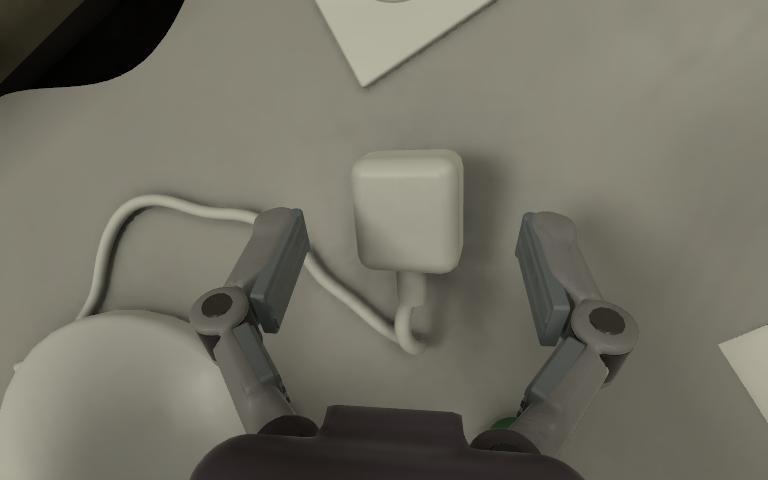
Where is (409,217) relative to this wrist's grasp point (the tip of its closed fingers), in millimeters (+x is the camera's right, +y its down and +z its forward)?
(1, -6, 12)

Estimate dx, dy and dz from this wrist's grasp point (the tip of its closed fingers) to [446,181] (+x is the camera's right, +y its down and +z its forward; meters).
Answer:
(0.011, -0.017, 0.005)

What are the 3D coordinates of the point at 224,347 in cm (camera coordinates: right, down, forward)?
(-3.3, 2.3, 8.7)

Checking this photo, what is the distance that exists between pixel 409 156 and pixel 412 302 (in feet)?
0.17

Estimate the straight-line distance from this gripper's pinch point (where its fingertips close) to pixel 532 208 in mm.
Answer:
66

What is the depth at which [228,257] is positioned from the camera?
0.20 metres

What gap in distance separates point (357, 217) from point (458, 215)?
33 mm

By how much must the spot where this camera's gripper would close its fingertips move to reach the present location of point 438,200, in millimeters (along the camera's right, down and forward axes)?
(9, -11, 8)

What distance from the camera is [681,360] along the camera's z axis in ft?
0.50

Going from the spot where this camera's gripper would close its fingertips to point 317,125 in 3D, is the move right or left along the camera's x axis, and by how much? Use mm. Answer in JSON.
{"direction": "left", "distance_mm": 37}

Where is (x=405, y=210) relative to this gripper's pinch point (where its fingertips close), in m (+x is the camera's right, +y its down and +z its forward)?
(-0.001, -0.008, 0.012)

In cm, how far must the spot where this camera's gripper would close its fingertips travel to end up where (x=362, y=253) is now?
2.7

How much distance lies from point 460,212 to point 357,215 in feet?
0.11

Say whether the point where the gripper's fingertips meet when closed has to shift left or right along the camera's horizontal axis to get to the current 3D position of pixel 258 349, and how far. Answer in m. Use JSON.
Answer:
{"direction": "left", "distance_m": 0.033}

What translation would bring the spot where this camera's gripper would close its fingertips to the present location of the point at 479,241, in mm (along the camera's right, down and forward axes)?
(31, 2, 48)

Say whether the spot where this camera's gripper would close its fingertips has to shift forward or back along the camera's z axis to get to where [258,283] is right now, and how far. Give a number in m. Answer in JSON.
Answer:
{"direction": "back", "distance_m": 0.021}

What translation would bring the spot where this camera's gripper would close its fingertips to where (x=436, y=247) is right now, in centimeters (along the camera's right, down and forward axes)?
(0.9, 0.3, 1.3)

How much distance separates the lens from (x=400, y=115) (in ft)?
0.56

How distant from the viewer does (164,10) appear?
38.3 centimetres

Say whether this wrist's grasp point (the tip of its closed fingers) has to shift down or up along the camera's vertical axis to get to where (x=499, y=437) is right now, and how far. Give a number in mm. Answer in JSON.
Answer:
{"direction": "down", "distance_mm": 34}
